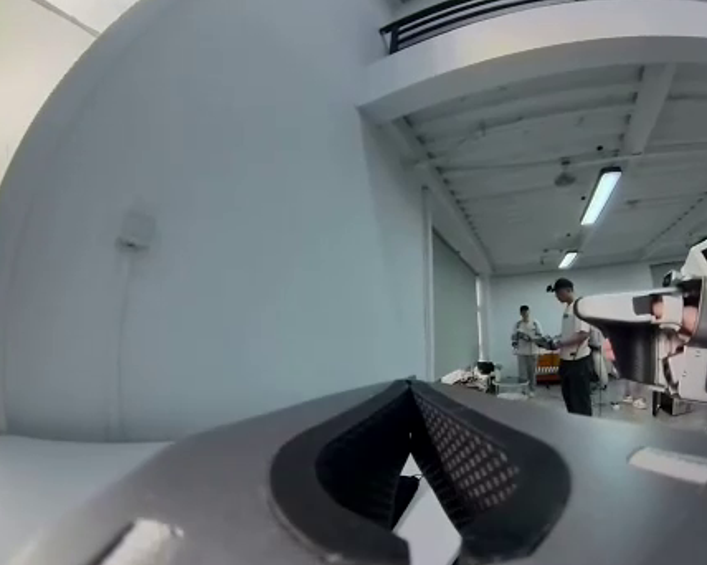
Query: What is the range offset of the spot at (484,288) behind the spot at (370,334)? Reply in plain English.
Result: From the camera, the spot at (484,288) is more distant than the spot at (370,334) by 315 centimeters.
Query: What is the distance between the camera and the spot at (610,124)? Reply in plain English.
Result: The camera sees the spot at (610,124) at a depth of 111 centimeters.
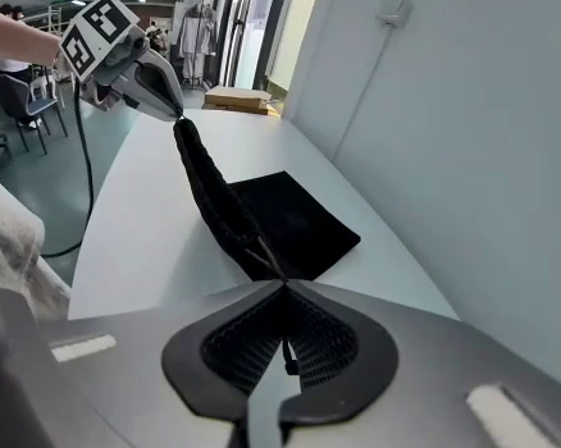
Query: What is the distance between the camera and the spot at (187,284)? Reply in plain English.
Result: The camera sees the spot at (187,284) at a depth of 25 centimeters.
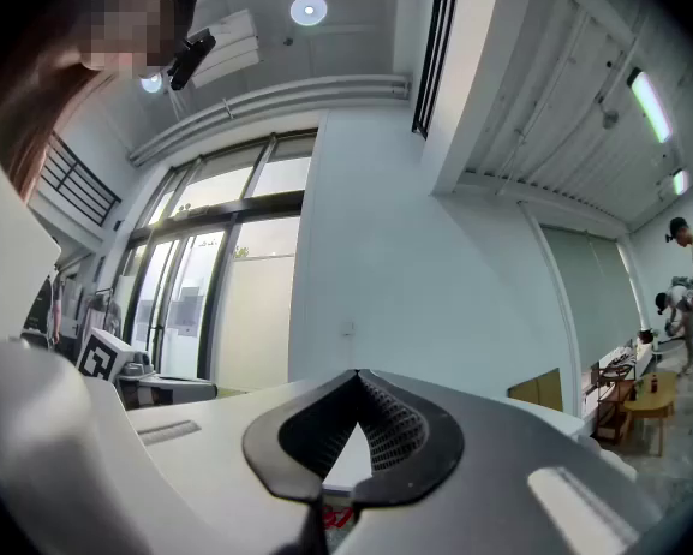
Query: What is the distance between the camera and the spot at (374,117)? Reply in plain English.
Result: The camera sees the spot at (374,117) at a depth of 231 centimeters.
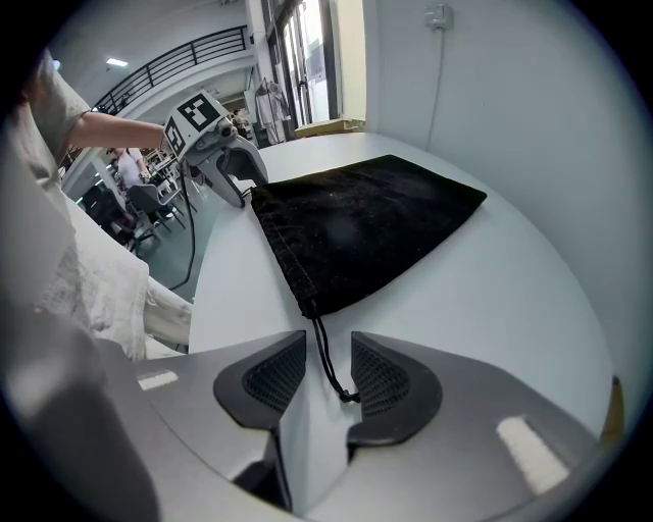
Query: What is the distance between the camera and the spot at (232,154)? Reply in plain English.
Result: The camera sees the spot at (232,154) at a depth of 22 centimeters.
